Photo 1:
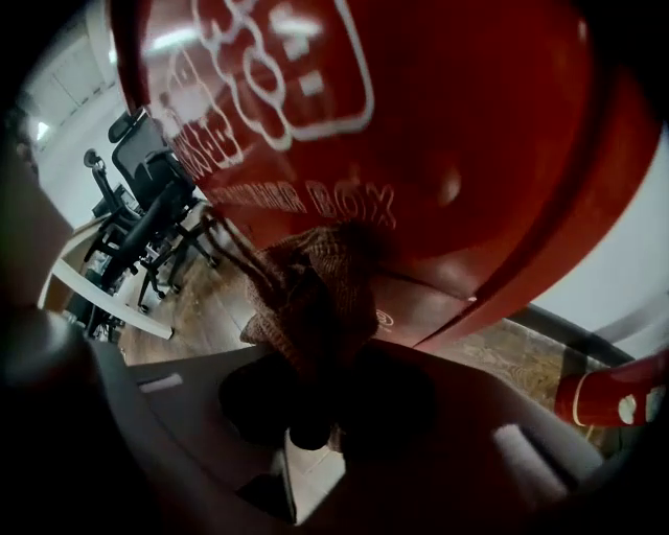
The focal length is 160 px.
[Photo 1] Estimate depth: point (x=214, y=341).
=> Around 456 millimetres.
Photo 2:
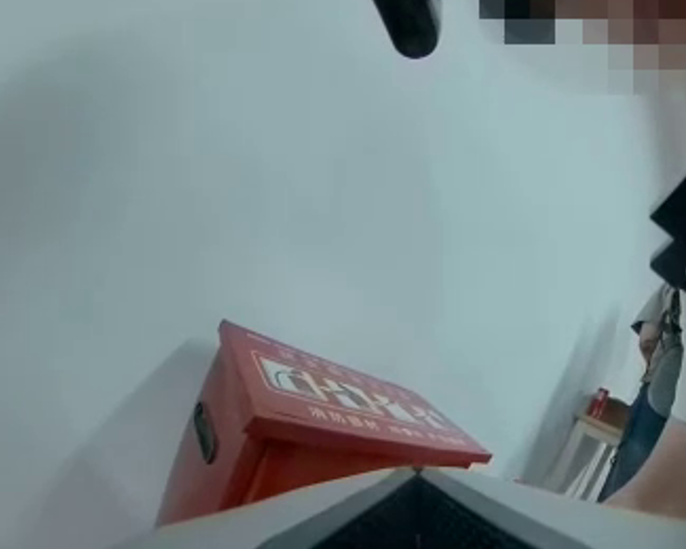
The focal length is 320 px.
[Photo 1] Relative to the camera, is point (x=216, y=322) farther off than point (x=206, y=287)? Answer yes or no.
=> No.
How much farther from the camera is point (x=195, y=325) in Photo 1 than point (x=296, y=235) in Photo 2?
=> 112 millimetres.
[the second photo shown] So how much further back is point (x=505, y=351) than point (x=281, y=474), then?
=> Around 426 millimetres.
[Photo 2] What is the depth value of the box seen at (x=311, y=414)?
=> Around 232 millimetres.
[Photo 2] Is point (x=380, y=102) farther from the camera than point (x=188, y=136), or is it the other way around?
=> Point (x=380, y=102).
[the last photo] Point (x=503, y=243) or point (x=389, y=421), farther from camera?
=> Point (x=503, y=243).
